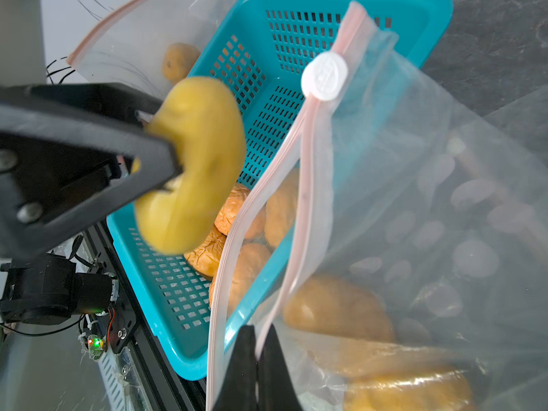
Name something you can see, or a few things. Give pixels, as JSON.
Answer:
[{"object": "clear zipper bag", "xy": [432, 213]}]

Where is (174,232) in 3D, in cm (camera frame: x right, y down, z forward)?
(-4.6, 1.1, 10.1)

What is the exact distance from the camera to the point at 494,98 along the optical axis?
0.238 metres

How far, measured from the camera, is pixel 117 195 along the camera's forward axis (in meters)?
0.092

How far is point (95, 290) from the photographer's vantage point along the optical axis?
1.192 ft

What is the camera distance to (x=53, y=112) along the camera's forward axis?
0.254 feet

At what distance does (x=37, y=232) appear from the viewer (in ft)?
0.289

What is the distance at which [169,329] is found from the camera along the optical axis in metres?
0.202

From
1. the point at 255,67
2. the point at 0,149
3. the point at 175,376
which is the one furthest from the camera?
the point at 255,67

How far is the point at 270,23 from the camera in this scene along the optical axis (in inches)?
11.85

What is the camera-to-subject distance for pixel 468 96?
0.814 feet

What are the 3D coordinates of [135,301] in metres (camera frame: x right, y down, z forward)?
(-0.238, 0.153, 0.376)

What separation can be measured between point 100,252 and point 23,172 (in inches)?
18.28

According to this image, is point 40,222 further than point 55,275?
No

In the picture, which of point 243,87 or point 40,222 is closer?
point 40,222

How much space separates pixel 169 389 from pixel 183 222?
0.319 m

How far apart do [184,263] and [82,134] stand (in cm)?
23.6

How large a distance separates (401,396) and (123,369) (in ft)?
1.277
